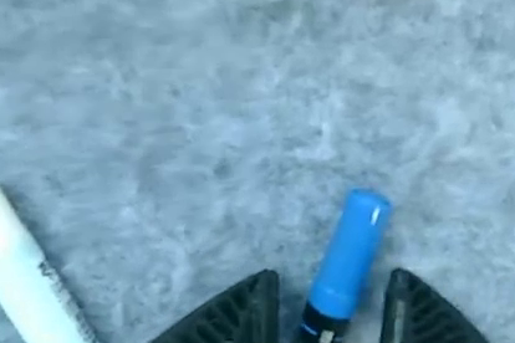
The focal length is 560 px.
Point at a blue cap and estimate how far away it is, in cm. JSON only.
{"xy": [347, 245], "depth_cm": 11.2}
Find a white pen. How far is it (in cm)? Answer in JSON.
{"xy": [18, 282], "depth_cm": 11.6}
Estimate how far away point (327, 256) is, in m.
0.115
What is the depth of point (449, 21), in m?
0.103
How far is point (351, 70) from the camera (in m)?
0.107
